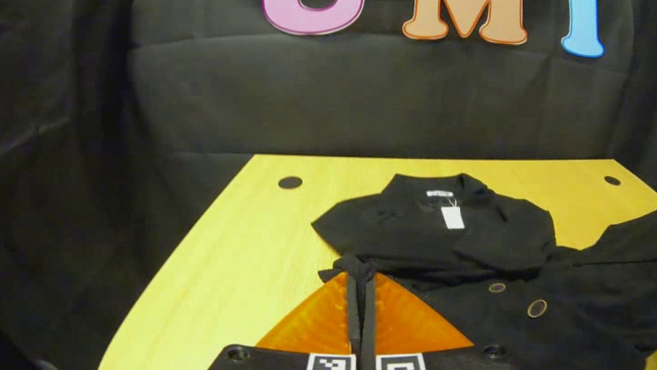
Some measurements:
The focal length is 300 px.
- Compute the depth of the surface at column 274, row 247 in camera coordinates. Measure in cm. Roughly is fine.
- 43 cm.
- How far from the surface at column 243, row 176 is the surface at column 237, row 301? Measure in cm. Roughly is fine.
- 36 cm.
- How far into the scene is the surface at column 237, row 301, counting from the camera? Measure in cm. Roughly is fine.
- 33 cm.
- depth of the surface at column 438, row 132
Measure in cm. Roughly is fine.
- 69 cm.
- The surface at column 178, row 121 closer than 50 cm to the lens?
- No.
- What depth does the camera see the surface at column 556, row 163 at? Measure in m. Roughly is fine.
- 0.64 m.
